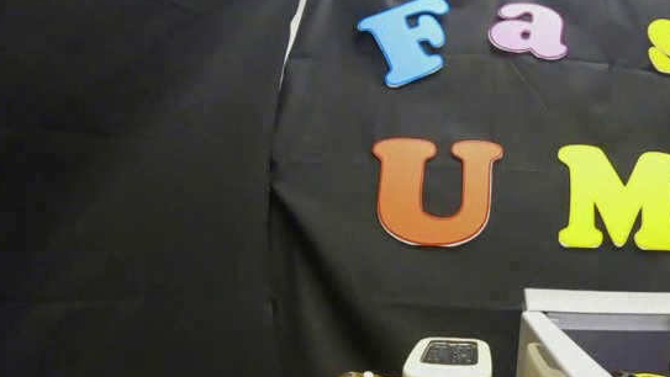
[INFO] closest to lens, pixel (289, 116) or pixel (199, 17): pixel (199, 17)
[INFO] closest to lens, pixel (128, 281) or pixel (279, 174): pixel (128, 281)
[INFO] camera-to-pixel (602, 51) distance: 840 mm
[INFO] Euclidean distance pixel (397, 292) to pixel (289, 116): 571 mm
